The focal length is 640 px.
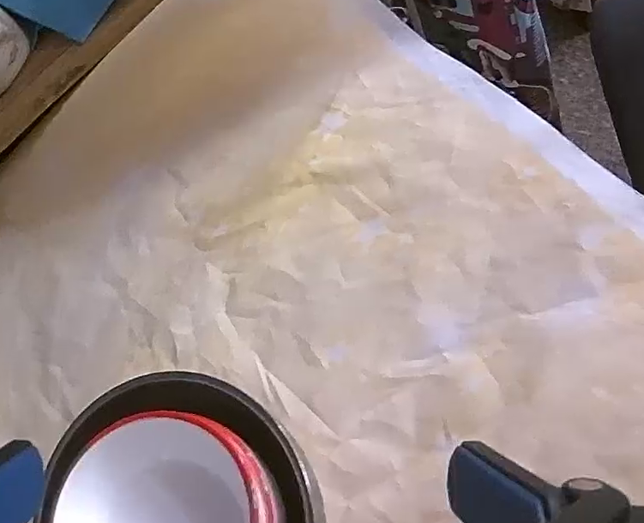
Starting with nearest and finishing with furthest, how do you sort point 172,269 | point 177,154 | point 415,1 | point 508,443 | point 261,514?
point 261,514 → point 508,443 → point 172,269 → point 177,154 → point 415,1

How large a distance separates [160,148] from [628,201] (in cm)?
25.2

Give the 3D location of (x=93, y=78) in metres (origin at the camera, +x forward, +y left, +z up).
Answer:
(0.341, 0.130, 0.108)

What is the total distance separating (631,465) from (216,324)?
0.193 meters

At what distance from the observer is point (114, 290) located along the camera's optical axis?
0.331 metres

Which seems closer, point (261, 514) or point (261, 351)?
point (261, 514)

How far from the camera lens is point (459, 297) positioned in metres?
0.258

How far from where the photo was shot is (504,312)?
9.73 inches

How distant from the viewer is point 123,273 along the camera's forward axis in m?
0.335

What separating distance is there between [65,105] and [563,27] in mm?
1113

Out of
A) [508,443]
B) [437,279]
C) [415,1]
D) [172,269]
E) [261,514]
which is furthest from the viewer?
[415,1]

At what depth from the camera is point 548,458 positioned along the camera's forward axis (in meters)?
0.207

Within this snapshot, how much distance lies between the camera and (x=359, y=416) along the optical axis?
252 millimetres

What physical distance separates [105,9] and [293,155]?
5.75 inches

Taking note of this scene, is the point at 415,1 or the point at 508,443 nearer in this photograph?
the point at 508,443

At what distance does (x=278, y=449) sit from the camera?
8.15 inches

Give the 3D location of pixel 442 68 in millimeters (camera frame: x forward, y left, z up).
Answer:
(312, -63, 99)

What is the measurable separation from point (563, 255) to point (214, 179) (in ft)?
0.609

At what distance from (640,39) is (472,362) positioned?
0.564 m

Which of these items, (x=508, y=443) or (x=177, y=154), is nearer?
(x=508, y=443)

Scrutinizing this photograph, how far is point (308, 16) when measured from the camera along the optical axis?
0.325 m

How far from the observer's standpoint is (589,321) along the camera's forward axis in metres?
0.227

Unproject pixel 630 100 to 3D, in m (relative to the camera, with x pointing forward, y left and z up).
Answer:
(0.610, -0.334, 0.173)
